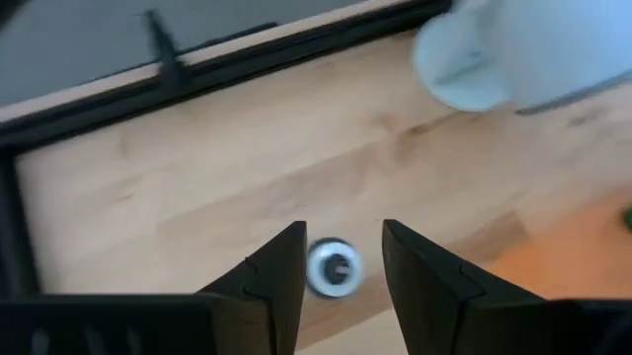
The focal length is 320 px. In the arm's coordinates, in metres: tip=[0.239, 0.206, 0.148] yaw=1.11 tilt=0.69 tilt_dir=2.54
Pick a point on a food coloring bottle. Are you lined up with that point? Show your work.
Food coloring bottle: pixel (332, 268)
Spot straight below the gripper: (325, 254)
Gap right in the picture ≈ 0.003 m
Gap up in the picture ≈ -0.006 m
Picture right, in the arm's axes = (cos(yaw), sin(yaw)) = (cos(1.11), sin(1.11)) = (0.445, 0.896)
Picture up, in the arm's axes = (-sin(yaw), cos(yaw)) = (-0.896, 0.445)
Move = gap right × picture right + gap up × picture up = 0.003 × (0.445, 0.896) + (-0.006) × (-0.896, 0.445) = (0.007, 0.000) m
Target = tip + move = (0.239, 0.206) + (0.007, 0.000) = (0.246, 0.206) m
Distance to move = √(0.007² + 0.000²) = 0.007 m
Lined up (within 0.02 m)? 0.007 < 0.02, so yes
